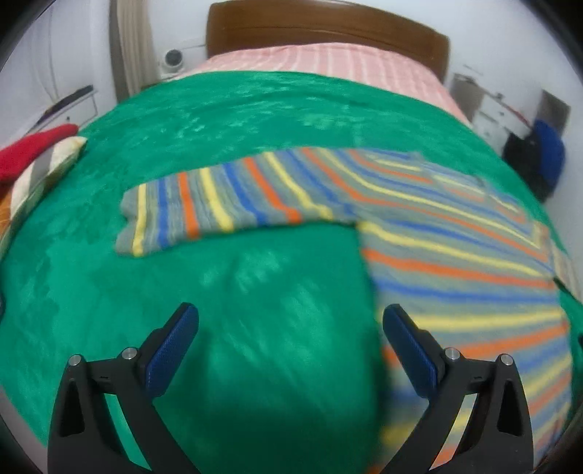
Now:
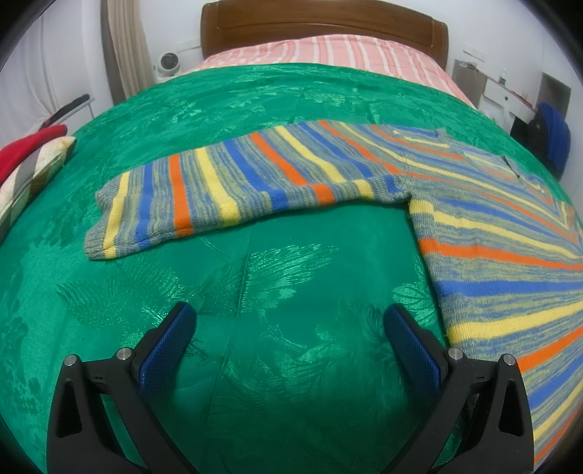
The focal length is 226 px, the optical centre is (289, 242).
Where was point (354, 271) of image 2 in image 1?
[308, 273]
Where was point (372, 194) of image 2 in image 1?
[331, 217]
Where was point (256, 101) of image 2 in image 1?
[253, 121]
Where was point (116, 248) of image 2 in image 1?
[143, 250]
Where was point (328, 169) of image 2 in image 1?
[301, 196]
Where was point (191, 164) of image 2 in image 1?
[197, 184]
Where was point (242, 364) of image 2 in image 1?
[230, 327]
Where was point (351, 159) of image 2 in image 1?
[322, 186]
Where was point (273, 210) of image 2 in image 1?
[257, 226]
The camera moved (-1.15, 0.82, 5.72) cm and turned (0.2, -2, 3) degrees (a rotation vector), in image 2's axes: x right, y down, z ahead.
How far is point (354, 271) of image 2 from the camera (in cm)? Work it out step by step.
In image 1: (308, 273)
Lens distortion: small
Without the rotation = (308, 273) rotated by (-0.2, 2, -3) degrees = (318, 273)
Shift in x = 318 - 354 = -36 px
Pixels from centre = 318 - 289 = 29 px
Depth = (focal length · move right - pixels from centre · move ahead) / shift = (226 · (-1.15) - 29 · 5.72) / (-36) = (-259.9 - 165.88) / (-36) = -425.78 / (-36) = 11.8 cm
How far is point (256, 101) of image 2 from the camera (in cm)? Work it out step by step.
In image 1: (253, 121)
Lens distortion: too large to triangulate
Estimated depth ≈ 28.9 cm
